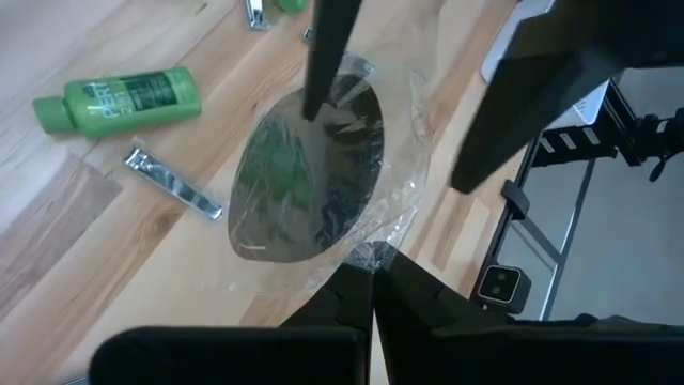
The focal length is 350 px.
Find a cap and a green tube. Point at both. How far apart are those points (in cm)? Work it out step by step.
Cap: pixel (48, 106), depth ≈ 21.6 cm
Green tube: pixel (110, 106), depth ≈ 23.0 cm
Offset across the image ≈ 3.0 cm
Depth offset = 23.0 − 21.6 = 1.4 cm
Total distance = √(offset across the image² + depth offset²) = √(3.0² + 1.4²) = 3.3 cm
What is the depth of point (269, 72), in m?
0.32
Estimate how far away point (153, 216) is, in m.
0.26
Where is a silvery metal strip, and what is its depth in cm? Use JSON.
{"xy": [139, 160], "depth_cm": 25.0}
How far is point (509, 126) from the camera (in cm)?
11.0
